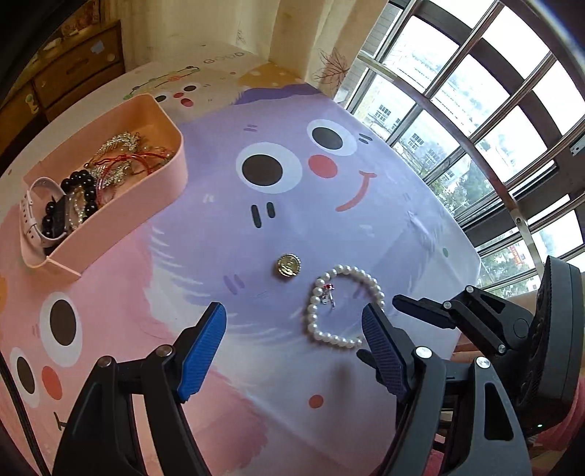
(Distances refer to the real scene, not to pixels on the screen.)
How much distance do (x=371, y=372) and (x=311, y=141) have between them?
0.253 metres

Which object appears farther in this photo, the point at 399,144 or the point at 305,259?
the point at 399,144

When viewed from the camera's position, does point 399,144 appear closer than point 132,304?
No

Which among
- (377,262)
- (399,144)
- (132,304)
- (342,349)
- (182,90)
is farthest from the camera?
(399,144)

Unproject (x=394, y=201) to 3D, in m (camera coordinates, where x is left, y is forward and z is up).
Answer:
(-0.123, 0.245, 0.056)

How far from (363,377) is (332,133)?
0.278 m

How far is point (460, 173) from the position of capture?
0.347 meters

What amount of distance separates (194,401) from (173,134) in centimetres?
22.1

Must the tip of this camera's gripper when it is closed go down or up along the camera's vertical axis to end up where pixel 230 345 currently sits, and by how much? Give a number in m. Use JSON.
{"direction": "down", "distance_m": 0.037}

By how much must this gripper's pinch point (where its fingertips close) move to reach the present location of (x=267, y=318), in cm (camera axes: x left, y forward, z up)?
(1.8, 3.6, -1.9)

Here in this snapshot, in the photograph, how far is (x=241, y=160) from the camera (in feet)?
0.690

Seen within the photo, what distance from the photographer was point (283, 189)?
0.688 ft

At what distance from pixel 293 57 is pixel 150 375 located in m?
0.416

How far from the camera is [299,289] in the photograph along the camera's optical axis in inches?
7.12

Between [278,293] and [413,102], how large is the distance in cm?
43.0

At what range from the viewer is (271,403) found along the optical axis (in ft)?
0.472

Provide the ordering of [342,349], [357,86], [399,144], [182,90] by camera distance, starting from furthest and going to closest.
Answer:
1. [399,144]
2. [357,86]
3. [182,90]
4. [342,349]

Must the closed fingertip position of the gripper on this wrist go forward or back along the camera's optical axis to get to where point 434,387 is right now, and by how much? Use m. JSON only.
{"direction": "back", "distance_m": 0.079}

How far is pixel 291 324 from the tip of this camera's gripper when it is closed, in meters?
0.046

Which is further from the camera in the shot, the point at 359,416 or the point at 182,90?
the point at 182,90

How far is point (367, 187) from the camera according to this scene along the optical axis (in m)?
0.240

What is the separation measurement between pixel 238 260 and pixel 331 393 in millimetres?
134

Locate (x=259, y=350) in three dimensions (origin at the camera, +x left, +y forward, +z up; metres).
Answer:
(0.024, 0.157, -0.077)

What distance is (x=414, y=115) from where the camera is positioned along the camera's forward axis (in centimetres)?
34.0

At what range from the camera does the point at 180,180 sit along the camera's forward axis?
0.168 metres

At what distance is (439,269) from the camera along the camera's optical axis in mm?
231

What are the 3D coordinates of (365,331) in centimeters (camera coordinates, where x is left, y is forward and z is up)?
(-3.9, 10.9, -4.4)
